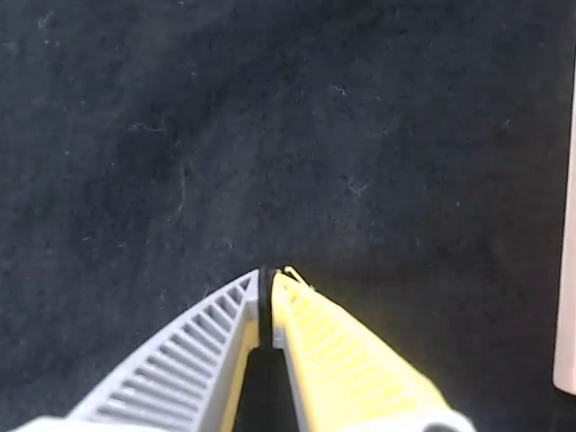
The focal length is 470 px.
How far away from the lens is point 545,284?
13.4cm

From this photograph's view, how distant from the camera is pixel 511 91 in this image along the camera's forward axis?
0.451 ft

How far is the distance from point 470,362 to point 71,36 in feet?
0.478

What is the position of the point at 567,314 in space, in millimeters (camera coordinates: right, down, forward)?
(78, 28, 132)

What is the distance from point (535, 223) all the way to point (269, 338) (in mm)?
82

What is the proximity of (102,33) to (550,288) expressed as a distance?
147 mm

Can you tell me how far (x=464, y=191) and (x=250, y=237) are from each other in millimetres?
63

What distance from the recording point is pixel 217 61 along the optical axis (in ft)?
0.448

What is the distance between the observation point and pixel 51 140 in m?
0.134

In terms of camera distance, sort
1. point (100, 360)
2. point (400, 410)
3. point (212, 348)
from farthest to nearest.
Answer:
point (100, 360)
point (212, 348)
point (400, 410)

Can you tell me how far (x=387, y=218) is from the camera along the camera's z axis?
13.4cm

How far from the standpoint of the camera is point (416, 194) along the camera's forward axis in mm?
135

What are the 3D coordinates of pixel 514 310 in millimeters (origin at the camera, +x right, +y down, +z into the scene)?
(64, 27, 133)

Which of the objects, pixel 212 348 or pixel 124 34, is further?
pixel 124 34

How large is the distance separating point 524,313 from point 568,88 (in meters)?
0.067

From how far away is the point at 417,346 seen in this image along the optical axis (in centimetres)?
13.2

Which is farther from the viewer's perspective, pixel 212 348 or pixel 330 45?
pixel 330 45

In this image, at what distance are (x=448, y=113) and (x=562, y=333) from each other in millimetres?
70

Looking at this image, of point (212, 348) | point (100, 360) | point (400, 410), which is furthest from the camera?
point (100, 360)

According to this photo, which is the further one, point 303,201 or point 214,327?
point 303,201

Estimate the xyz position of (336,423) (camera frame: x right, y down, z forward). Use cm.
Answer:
(0.8, 3.5, 8.1)

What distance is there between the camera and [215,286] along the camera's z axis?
0.432 feet

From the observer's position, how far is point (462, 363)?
0.132 m
